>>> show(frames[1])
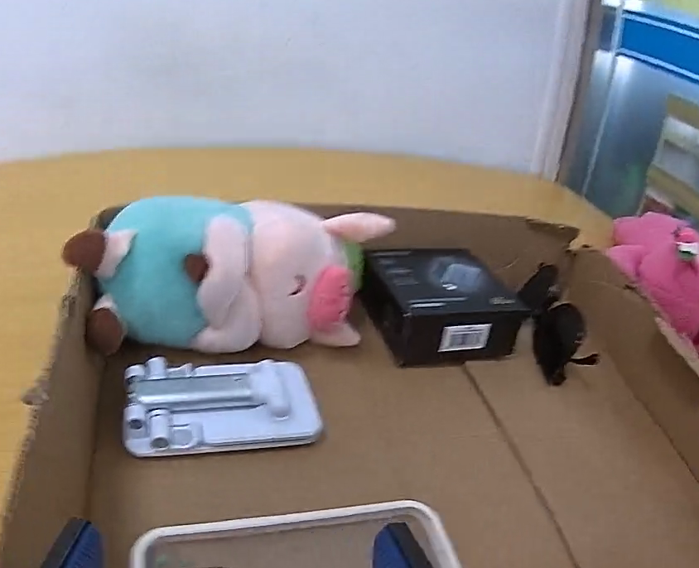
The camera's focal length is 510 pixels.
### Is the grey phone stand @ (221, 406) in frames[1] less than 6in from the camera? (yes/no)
no

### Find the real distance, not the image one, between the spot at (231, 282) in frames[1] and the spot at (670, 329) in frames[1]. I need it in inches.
approx 13.3in

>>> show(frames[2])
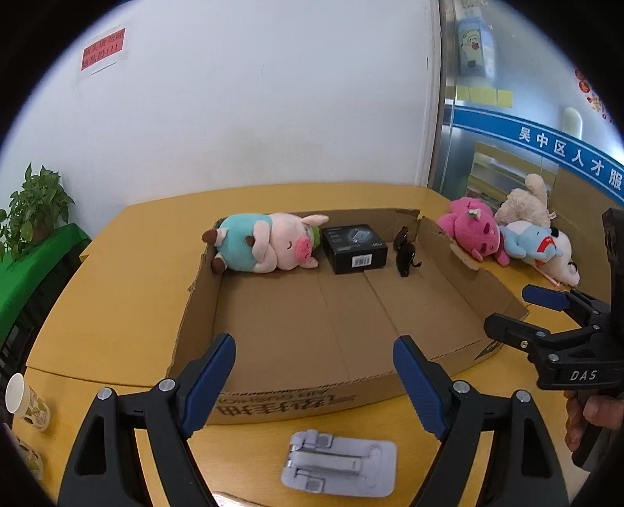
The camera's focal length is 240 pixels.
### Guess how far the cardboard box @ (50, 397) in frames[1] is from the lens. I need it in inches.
I'd estimate 6.8in.

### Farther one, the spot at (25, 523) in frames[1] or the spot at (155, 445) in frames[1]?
The spot at (155, 445) in frames[1], by depth.

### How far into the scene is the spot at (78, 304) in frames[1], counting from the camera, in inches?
Around 9.2in.

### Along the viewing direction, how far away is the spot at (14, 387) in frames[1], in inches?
Roughly 10.2in.

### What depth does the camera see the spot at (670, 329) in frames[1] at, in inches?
Maybe 13.9in.

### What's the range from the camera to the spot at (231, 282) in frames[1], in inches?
I'd say 11.2in.

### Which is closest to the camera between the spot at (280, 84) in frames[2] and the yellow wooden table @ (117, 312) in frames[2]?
The yellow wooden table @ (117, 312) in frames[2] is closest.

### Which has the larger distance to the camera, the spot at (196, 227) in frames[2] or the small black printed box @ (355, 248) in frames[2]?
The spot at (196, 227) in frames[2] is deeper.

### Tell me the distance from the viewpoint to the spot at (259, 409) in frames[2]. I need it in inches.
About 6.9in from the camera.

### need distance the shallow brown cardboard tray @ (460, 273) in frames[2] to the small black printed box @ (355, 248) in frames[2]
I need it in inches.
Roughly 7.9in.

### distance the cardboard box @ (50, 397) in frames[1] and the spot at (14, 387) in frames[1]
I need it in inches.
About 4.8in.

